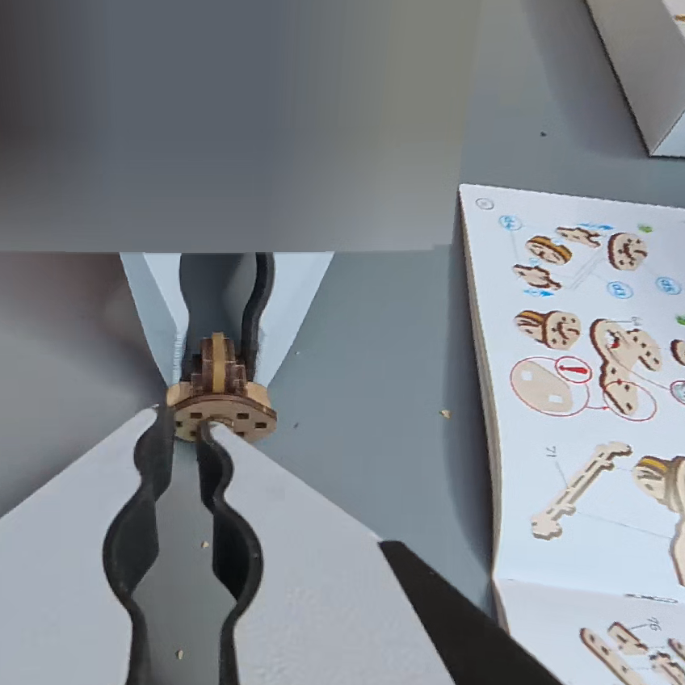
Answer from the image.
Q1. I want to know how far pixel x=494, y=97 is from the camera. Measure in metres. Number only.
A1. 0.312

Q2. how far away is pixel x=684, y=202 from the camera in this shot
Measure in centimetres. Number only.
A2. 29.1

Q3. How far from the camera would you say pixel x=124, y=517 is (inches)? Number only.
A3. 3.6

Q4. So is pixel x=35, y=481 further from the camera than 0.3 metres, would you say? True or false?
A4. False

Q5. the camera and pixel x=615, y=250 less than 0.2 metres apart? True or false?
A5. False

